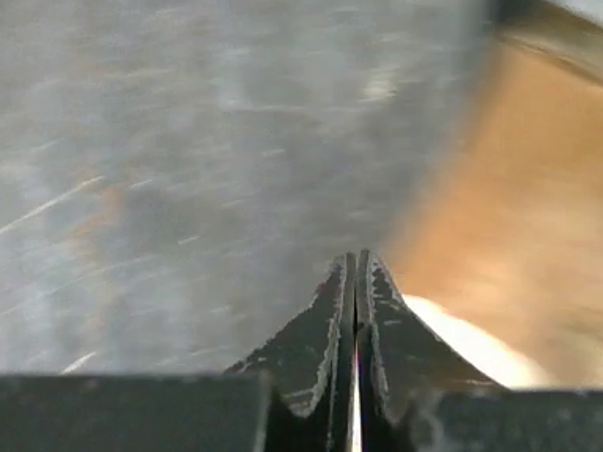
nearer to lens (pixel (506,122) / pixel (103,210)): pixel (506,122)
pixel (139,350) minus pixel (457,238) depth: 162 millimetres
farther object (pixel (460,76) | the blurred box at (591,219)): pixel (460,76)
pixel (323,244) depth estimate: 326 millimetres
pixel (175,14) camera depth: 326 millimetres
